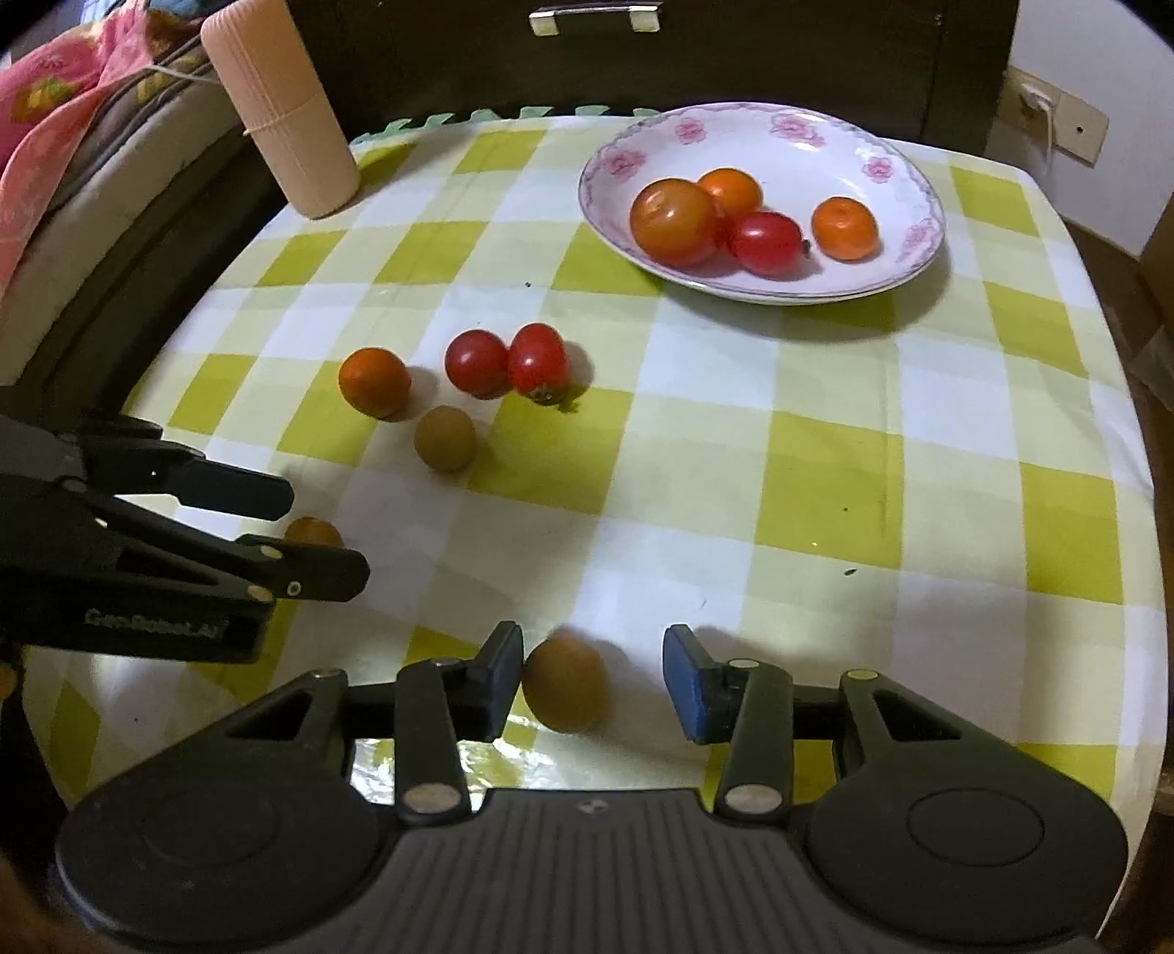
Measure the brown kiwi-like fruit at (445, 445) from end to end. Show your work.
Actual size ≈ 2.6 cm
Edges: (445, 406), (445, 472)
Size in the image = 472 - 406 = 66 px
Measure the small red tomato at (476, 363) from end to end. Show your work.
Actual size ≈ 2.9 cm
Edges: (476, 329), (476, 397)
Size in the image = 397 - 329 = 68 px
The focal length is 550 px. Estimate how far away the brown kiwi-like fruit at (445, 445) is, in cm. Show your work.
Depth = focal length · actual size / size in the image = 550 · 2.6 / 66 = 21.7 cm
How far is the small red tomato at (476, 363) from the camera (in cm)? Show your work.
Depth = focal length · actual size / size in the image = 550 · 2.9 / 68 = 23.5 cm
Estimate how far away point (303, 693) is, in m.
0.078
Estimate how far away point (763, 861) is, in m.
0.046
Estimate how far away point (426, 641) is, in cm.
18.9
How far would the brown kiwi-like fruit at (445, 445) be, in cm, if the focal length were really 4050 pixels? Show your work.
Depth = focal length · actual size / size in the image = 4050 · 2.6 / 66 = 159.5 cm
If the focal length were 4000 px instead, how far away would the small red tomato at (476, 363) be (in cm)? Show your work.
Depth = focal length · actual size / size in the image = 4000 · 2.9 / 68 = 170.6 cm
